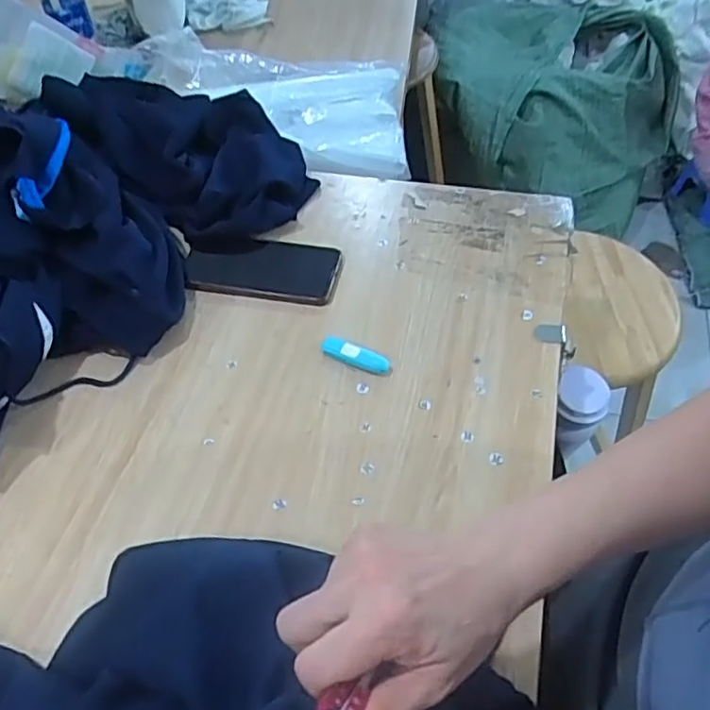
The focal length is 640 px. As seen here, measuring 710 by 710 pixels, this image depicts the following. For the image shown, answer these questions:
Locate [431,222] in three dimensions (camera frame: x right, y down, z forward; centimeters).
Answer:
(8.7, -14.9, 72.5)

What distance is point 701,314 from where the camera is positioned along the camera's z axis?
1.55 m

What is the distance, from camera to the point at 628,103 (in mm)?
1501

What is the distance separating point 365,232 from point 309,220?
0.220 feet

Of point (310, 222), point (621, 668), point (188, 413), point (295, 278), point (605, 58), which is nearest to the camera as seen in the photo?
point (621, 668)

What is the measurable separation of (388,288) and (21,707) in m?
0.47

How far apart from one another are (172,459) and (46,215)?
0.26 m

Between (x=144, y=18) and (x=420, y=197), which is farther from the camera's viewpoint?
(x=144, y=18)

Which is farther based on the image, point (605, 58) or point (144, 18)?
point (605, 58)

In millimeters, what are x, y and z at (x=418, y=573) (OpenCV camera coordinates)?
(30, 103, 303)

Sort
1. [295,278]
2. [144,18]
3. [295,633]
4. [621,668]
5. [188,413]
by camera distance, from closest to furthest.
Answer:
[295,633] < [621,668] < [188,413] < [295,278] < [144,18]

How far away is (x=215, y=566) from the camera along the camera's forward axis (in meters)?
0.46

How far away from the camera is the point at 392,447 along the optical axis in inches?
22.10

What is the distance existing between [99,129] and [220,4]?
49.9 centimetres

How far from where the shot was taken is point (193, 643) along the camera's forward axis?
42.1 centimetres

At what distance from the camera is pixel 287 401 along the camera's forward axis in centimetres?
59.2

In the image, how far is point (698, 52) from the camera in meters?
1.71

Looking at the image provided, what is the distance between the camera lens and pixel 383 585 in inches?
11.40

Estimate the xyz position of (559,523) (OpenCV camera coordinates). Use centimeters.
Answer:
(10.8, 8.9, 33.9)

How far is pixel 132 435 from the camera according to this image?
1.906 ft

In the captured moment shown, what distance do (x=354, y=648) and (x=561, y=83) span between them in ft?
4.97

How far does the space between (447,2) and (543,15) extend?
30.2 centimetres

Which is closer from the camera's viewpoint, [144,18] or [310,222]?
[310,222]
